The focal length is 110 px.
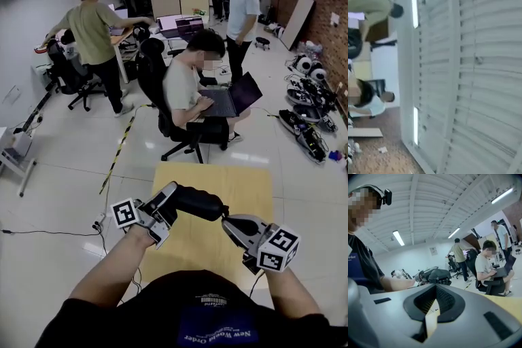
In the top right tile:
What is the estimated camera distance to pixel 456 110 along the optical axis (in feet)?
8.129

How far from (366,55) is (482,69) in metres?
5.112

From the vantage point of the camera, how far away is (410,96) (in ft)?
12.950

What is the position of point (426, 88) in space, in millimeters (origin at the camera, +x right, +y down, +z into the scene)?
(-245, 28, 3394)

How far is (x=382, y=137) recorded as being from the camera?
4.181 meters

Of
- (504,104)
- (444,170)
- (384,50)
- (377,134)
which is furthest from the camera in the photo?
(384,50)

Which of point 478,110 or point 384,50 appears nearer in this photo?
point 478,110

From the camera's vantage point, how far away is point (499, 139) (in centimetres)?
166.2

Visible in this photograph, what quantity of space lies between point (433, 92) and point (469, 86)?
3.796ft

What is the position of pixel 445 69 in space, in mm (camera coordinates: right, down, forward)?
(248, -420, 2763)

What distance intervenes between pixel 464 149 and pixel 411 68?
2983 millimetres

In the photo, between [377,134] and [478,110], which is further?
[377,134]

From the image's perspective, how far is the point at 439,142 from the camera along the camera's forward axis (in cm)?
285.0

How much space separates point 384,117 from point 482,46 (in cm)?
649.9

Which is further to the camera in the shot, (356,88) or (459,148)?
(459,148)

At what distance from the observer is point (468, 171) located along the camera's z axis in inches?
79.21

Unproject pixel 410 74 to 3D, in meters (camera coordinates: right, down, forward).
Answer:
(-0.823, -0.463, 3.901)

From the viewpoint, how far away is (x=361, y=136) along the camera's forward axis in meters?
3.681

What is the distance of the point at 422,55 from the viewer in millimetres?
3497

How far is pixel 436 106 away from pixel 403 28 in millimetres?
2906

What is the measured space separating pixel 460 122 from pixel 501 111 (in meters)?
0.897

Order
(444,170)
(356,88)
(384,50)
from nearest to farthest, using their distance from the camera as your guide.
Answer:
(356,88), (444,170), (384,50)

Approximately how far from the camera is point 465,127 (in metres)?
2.236
